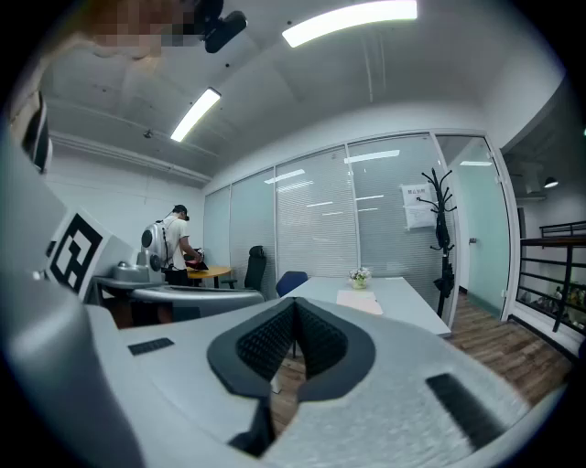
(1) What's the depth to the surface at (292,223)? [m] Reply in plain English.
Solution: Close to 1.79 metres.
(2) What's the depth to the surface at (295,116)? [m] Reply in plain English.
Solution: Close to 1.91 metres.
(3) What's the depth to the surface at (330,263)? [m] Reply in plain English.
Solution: Close to 1.52 metres.
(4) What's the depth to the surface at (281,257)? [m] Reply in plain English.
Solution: Close to 1.84 metres.
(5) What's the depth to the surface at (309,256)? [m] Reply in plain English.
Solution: Close to 1.65 metres.
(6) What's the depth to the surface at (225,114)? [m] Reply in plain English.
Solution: Close to 2.09 metres.
